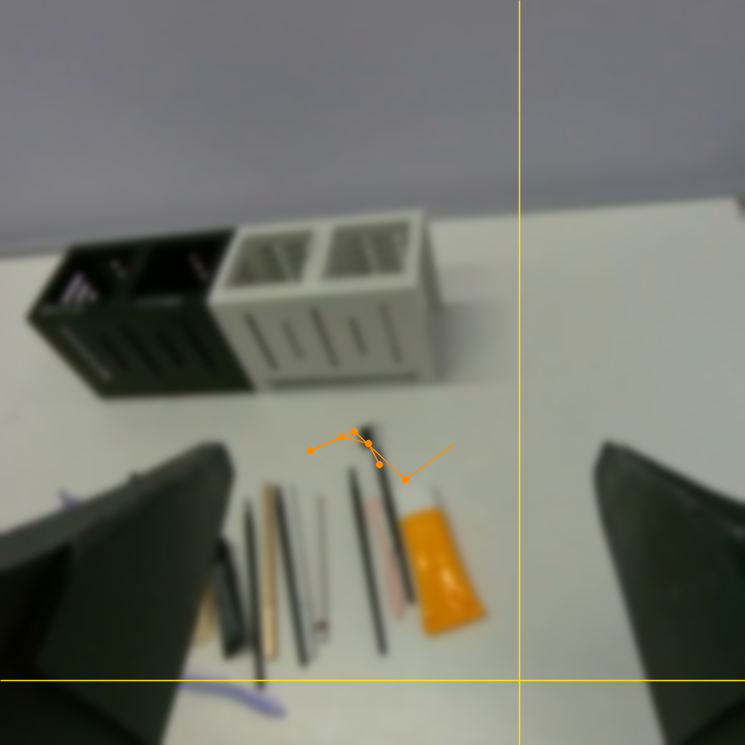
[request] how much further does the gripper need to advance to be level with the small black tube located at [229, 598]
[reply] 9.5 centimetres
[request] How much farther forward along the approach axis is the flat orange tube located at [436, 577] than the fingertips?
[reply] 10.3 centimetres
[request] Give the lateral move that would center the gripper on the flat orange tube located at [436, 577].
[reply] 2.0 centimetres to the right
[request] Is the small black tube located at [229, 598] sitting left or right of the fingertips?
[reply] left
